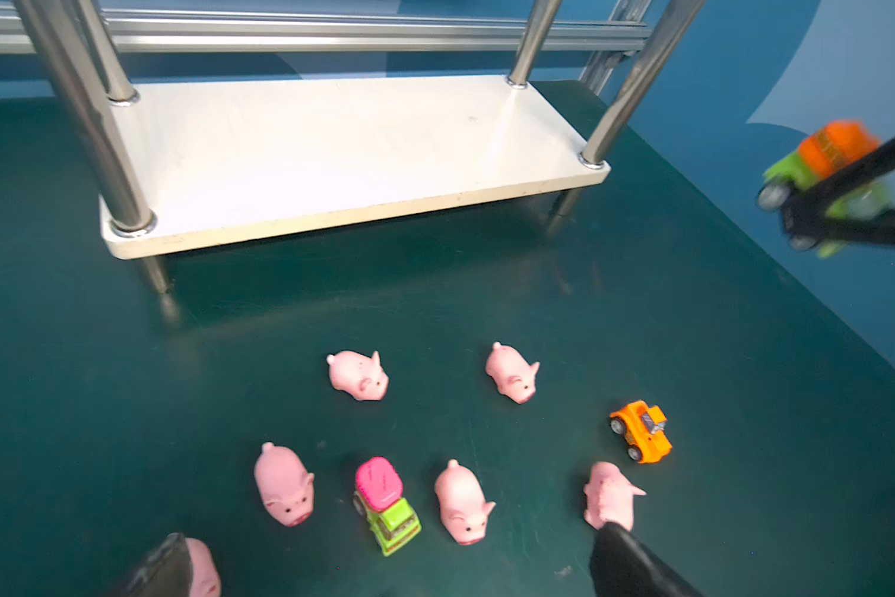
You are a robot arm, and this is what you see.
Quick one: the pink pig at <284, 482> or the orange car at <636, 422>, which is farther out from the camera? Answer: orange car
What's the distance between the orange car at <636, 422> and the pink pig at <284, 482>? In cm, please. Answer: 28.1
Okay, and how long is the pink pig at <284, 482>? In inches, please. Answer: 1.9
